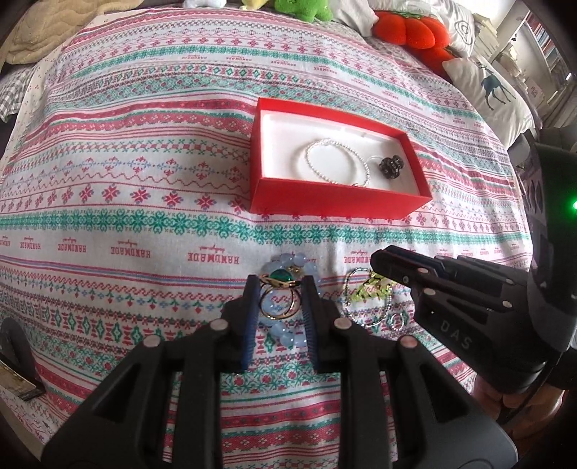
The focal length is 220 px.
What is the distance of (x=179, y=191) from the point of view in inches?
6.93

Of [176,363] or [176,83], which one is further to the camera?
[176,83]

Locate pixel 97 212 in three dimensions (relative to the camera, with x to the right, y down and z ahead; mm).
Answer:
(-151, -12, 139)

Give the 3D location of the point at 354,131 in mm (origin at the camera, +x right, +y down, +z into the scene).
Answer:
(82, -103, 214)

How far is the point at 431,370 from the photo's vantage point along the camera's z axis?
1.93 inches

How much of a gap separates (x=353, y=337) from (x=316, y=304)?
1.03 inches

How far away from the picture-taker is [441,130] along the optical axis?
0.353 m

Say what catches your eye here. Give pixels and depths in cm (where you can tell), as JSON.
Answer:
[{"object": "deer-print pillow", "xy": [494, 94]}, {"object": "green stone", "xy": [281, 276], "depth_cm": 12.3}, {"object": "pale blue bead bracelet", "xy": [288, 333]}, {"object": "small silver ring", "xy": [396, 320]}]

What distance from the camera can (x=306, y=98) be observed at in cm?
25.2

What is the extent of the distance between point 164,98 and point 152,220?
0.537 feet

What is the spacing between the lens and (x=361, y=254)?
0.209 metres

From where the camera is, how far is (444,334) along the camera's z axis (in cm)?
7.0

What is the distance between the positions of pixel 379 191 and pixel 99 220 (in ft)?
0.771

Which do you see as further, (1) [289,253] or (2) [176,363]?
(1) [289,253]

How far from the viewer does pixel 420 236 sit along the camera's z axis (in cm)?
23.5

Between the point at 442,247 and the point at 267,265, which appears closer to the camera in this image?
the point at 267,265

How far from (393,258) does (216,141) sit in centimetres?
19.1

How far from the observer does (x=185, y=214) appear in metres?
0.165
